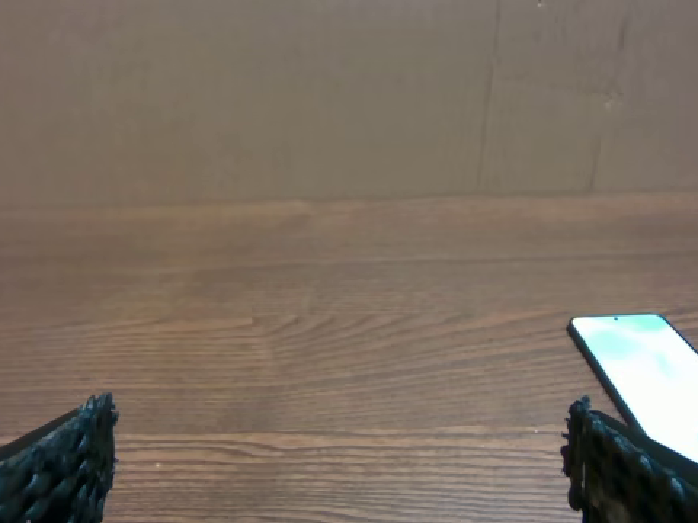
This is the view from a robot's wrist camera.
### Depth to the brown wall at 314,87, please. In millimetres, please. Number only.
561

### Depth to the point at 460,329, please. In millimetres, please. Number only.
384

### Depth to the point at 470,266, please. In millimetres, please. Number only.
467

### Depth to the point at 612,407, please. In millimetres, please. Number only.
308

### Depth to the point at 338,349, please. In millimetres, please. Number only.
367

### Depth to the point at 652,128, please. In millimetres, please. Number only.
579

